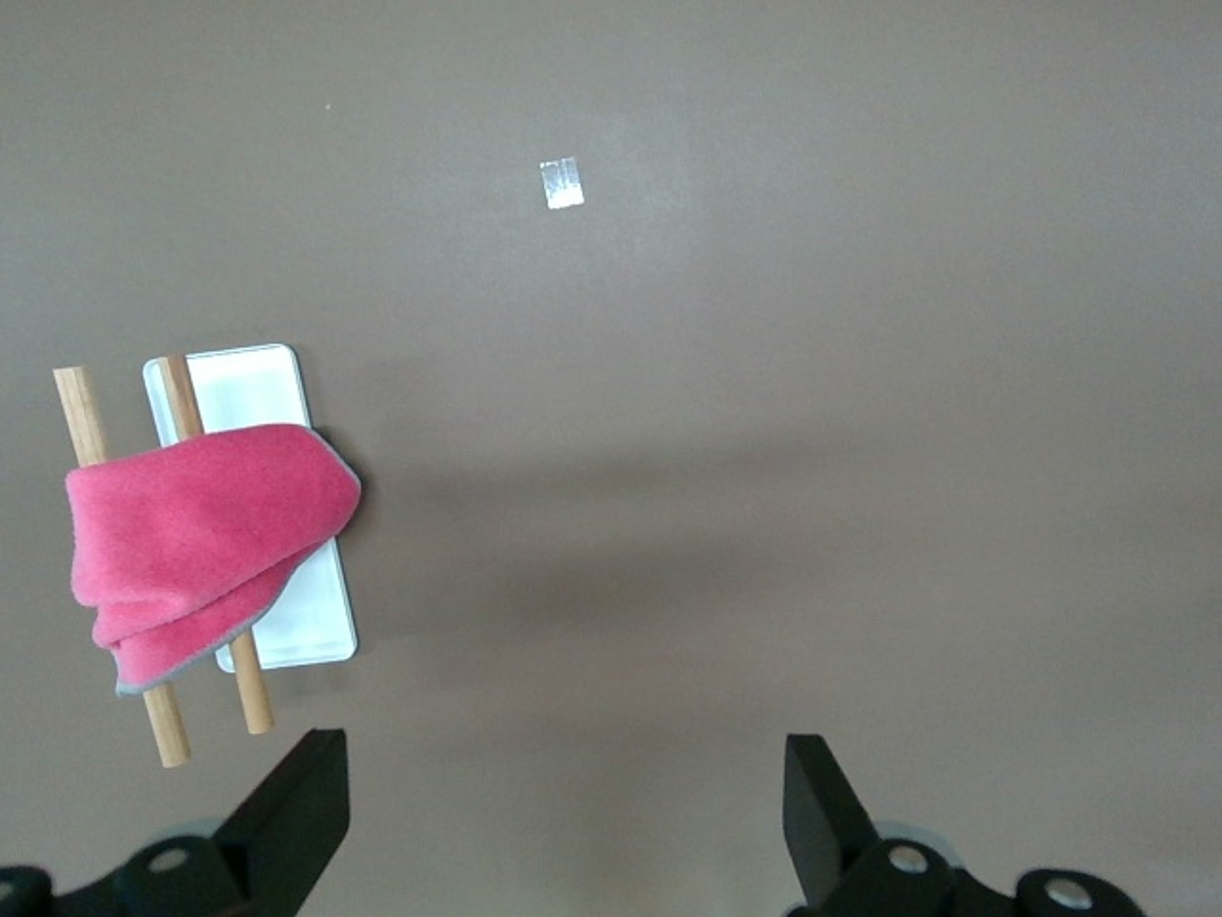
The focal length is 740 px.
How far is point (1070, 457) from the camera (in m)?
0.543
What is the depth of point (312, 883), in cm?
13.2
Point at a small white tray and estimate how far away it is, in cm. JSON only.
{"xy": [249, 386], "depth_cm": 52.3}
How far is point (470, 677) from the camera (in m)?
0.574
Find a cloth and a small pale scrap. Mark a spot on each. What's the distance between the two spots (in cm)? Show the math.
Cloth: at (193, 530), depth ≈ 41.9 cm
Small pale scrap: at (562, 182), depth ≈ 49.9 cm
Gap in the image plane ≈ 30.7 cm
Depth gap = 49.9 - 41.9 = 8.0 cm
Distance = sqrt(gap in the image plane^2 + depth gap^2) = sqrt(30.7^2 + 8.0^2) = 31.7 cm
